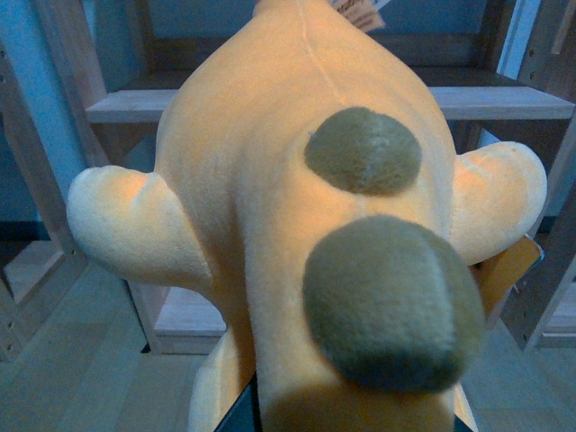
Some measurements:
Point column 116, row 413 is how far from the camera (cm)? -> 62.9 cm
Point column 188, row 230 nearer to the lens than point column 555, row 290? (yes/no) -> yes
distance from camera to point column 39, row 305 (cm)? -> 83.7 cm
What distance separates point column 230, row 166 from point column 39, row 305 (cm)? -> 96.4 cm
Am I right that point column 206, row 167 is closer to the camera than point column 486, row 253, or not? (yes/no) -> yes
